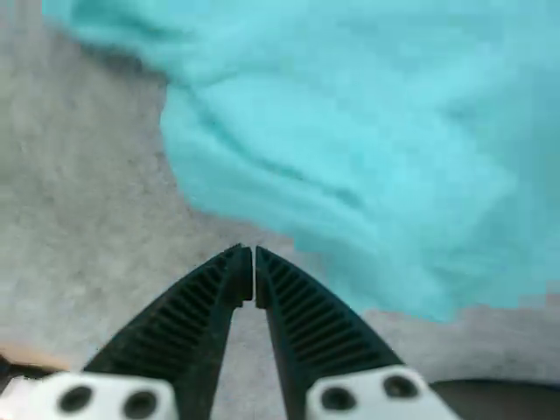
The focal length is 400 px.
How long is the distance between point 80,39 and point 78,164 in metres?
0.049

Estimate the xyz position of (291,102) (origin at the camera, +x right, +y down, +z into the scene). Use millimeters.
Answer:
(6, -38, 146)

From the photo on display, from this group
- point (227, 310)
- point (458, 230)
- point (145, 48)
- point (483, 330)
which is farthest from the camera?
point (483, 330)

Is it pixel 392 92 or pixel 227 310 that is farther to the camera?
pixel 392 92

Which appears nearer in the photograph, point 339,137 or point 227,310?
point 227,310

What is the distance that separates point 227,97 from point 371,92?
0.052 m

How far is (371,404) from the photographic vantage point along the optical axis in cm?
7.3

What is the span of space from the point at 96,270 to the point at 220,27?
0.126m

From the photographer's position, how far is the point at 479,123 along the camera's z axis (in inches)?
5.75

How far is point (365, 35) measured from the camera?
13.4 centimetres

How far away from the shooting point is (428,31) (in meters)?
0.132

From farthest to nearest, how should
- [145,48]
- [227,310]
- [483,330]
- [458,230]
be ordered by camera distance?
[483,330] > [458,230] > [145,48] > [227,310]

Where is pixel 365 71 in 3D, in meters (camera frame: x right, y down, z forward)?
(0.031, -0.047, 0.140)

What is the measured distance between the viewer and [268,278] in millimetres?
117

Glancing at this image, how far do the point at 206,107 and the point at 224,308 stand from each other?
0.251 ft

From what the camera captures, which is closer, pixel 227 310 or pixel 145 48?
pixel 227 310

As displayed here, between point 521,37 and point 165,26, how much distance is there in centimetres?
11.8

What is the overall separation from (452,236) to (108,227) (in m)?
0.150

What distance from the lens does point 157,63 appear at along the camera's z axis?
0.141 metres

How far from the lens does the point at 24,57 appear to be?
0.143 meters

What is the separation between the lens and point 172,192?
0.168m

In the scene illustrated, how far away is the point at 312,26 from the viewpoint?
0.437 feet

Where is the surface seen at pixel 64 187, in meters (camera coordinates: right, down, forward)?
(-0.089, -0.008, 0.168)
